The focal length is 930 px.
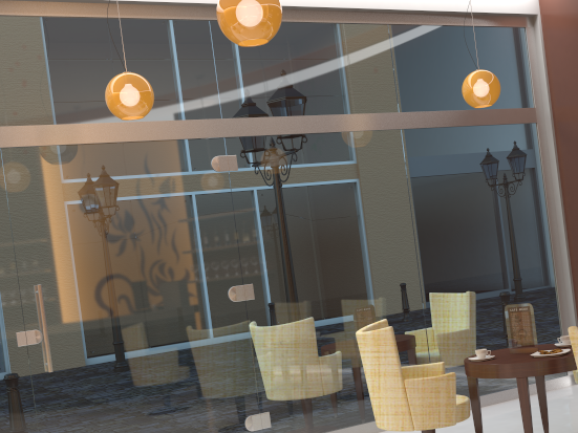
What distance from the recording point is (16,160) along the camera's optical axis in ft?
21.3

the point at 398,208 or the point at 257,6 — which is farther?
the point at 398,208

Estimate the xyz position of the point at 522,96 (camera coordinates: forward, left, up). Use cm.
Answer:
(863, -218, 111)

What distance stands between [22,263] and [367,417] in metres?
2.99

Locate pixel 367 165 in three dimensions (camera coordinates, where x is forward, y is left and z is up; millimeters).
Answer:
(7780, -659, 428)

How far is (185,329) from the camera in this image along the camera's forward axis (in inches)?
272

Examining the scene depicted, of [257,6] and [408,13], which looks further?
[408,13]

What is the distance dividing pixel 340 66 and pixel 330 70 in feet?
0.33

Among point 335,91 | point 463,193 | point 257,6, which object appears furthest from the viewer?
point 463,193

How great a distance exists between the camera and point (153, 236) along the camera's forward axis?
688 centimetres

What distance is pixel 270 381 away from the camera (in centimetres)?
718

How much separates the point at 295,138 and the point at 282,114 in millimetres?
214

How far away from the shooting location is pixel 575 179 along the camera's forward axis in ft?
27.8

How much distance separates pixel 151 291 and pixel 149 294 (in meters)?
0.02

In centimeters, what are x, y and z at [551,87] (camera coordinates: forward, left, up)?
(865, -245, 121)

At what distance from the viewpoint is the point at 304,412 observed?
7.28 meters

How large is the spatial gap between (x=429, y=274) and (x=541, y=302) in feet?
4.25

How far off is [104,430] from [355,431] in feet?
6.73

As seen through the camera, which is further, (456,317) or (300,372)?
(456,317)

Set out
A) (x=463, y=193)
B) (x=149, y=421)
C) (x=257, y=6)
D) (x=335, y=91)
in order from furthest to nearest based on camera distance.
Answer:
(x=463, y=193)
(x=335, y=91)
(x=149, y=421)
(x=257, y=6)

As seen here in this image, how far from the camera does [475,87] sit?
7.08m

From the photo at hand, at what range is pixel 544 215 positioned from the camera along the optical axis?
8616 mm

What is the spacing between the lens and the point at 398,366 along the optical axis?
567 cm
